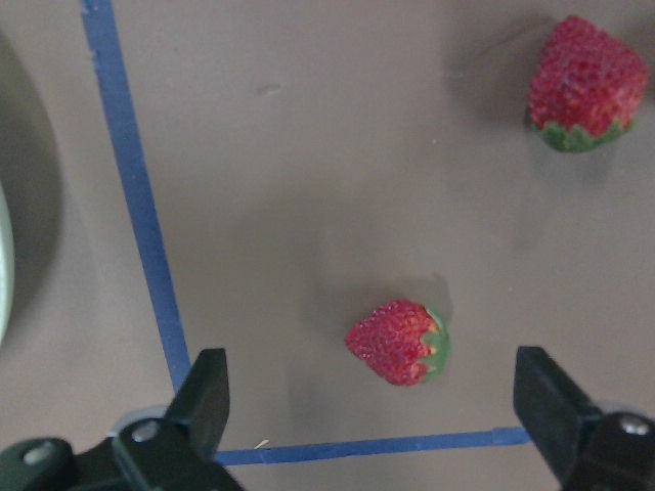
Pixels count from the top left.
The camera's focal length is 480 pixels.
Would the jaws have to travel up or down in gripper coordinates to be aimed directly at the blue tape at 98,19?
up
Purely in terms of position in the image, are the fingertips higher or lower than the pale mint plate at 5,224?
lower
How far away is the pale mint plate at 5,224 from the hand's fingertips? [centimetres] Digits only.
12.2
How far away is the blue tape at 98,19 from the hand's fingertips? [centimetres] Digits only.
13.6
